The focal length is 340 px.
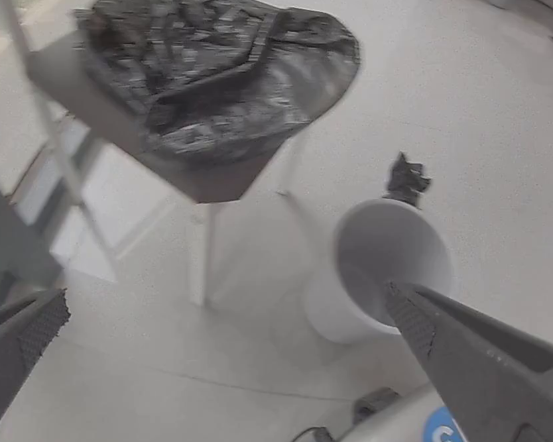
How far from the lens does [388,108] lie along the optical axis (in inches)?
43.12

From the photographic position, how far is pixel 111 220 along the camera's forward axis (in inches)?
29.33

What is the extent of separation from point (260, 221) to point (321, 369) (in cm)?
34.7

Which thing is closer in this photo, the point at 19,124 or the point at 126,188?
the point at 19,124

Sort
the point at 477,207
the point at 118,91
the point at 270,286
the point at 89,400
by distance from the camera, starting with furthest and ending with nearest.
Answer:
the point at 477,207 → the point at 270,286 → the point at 89,400 → the point at 118,91

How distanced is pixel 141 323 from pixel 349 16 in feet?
4.802

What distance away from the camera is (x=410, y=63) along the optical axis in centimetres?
125.7

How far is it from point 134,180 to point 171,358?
42.5cm

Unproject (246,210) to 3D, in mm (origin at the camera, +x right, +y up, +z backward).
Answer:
(-69, 24, -829)

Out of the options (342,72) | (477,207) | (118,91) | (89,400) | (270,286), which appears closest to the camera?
(118,91)

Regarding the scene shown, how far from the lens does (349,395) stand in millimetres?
680

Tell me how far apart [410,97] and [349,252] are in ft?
2.333

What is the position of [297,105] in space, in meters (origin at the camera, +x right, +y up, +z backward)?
(0.026, 0.131, -0.381)

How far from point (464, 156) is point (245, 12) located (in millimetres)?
934

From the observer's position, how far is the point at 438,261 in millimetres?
605

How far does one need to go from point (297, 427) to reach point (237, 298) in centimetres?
27.6

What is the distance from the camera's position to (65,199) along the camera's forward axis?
28.81 inches

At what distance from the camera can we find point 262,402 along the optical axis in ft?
2.122

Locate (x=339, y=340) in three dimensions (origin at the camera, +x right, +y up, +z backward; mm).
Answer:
(123, -233, -686)

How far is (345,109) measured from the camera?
3.477 feet

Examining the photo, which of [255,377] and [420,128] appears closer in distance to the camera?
[255,377]

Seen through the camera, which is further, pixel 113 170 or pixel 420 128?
pixel 420 128

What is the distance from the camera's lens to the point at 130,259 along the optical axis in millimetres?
716
